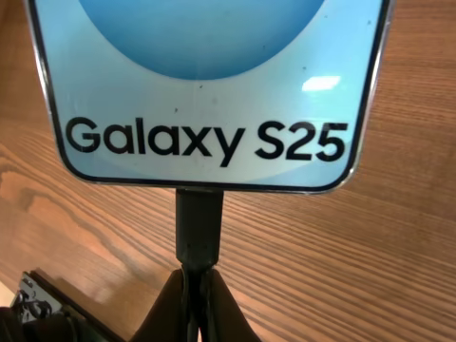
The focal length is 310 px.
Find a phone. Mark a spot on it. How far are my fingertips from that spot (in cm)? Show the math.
Where the fingertips would meet: at (195, 283), depth ~ 9.5 cm
Phone: at (209, 91), depth ~ 6.3 cm
Ahead = object depth - fingertip depth = 6.3 - 9.5 = -3.2 cm
Right of the fingertips ~ 0.3 cm
Down from the fingertips ~ -5.1 cm
Distance = sqrt(ahead**2 + right**2 + down**2) = sqrt((-3.2)**2 + 0.3**2 + (-5.1)**2) = 6.0 cm
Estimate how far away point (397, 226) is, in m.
0.28
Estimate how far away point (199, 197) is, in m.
0.08
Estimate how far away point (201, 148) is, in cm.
6.7
